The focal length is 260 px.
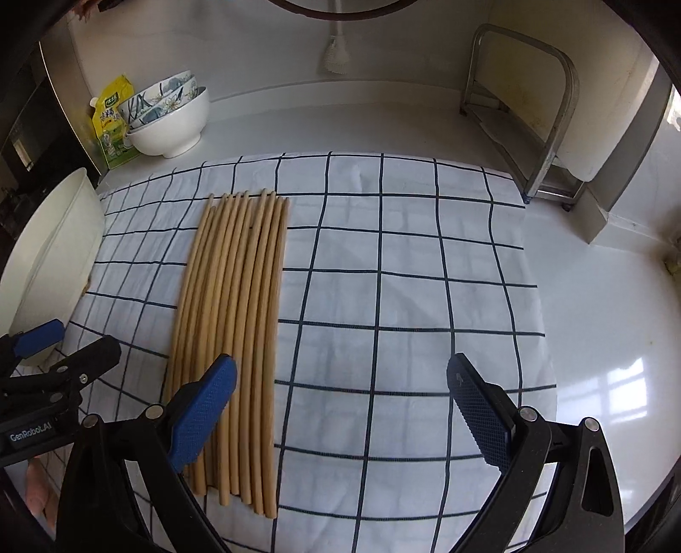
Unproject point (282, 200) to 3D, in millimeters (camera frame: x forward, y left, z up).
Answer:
(215, 52, 78)

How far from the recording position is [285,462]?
12.3 centimetres

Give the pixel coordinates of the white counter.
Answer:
[605,332]

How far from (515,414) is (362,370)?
95 millimetres

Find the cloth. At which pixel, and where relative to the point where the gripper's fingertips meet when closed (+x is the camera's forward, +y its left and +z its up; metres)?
(404,298), offset (0.037, -0.040, 0.031)

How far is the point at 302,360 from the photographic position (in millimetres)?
152

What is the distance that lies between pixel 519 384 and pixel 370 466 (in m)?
0.104

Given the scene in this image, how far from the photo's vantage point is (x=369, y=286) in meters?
0.173

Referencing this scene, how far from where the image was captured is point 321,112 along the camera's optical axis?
1.028ft

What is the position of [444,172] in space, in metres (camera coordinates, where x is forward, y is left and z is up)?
(0.197, -0.088, 0.102)

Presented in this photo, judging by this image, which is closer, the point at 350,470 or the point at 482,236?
the point at 350,470

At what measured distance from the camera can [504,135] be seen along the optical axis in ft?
0.792

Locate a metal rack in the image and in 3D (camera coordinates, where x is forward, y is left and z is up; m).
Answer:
(524,119), at (0.182, -0.193, 0.181)

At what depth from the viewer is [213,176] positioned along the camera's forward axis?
0.749 feet

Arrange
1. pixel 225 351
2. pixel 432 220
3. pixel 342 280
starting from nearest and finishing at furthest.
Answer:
pixel 225 351, pixel 342 280, pixel 432 220

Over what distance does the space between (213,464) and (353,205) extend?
21.7 cm

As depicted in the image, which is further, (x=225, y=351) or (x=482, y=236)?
(x=482, y=236)

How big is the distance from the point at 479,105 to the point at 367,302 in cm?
37.8

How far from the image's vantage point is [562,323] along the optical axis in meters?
0.150

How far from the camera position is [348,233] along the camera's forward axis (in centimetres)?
19.6
